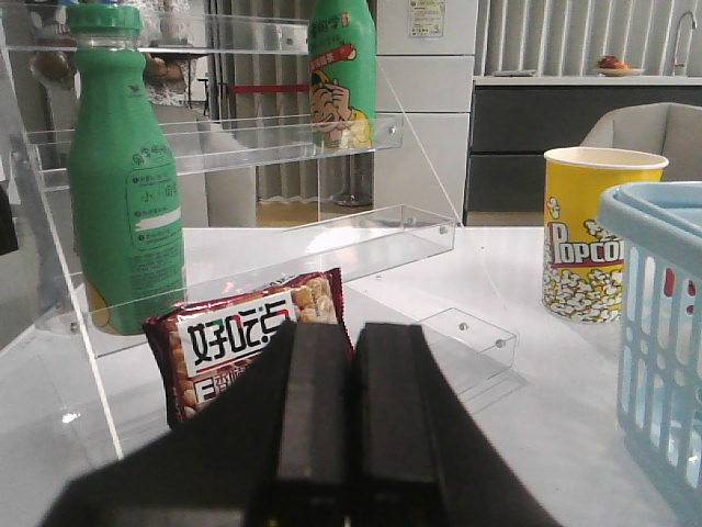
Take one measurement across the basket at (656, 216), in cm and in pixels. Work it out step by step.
Real size ≈ 20.4 cm
Edge pixels: (649, 183), (649, 474)
Size in pixels = 474 - 183 = 291 px
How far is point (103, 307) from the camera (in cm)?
35.3
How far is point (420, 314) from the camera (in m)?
0.62
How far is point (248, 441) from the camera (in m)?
0.07
